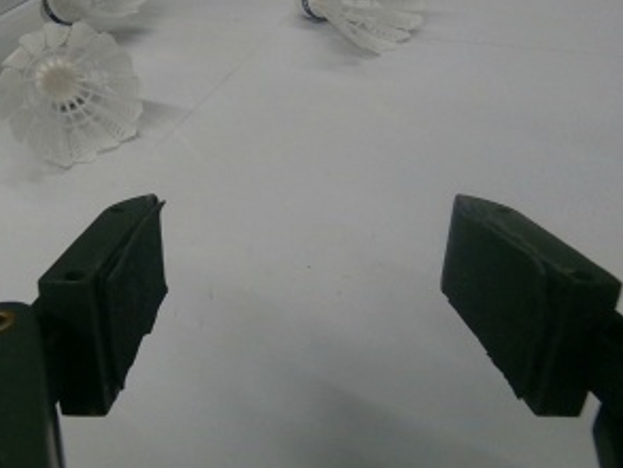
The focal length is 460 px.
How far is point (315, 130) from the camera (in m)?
0.22
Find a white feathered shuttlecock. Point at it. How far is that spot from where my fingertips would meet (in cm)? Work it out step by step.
Where the fingertips would meet: pixel (303, 241), depth ≈ 11.2 cm
White feathered shuttlecock: pixel (66, 86), depth ≈ 21.3 cm
Forward = object depth - fingertip depth = 21.3 - 11.2 = 10.1 cm
Right of the fingertips ≈ -10.1 cm
Down from the fingertips ≈ -6.6 cm
Total distance = sqrt(forward^2 + right^2 + down^2) = sqrt(10.1^2 + (-10.1)^2 + (-6.6)^2) = 15.7 cm
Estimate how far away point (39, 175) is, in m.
0.22
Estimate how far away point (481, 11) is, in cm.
28.1
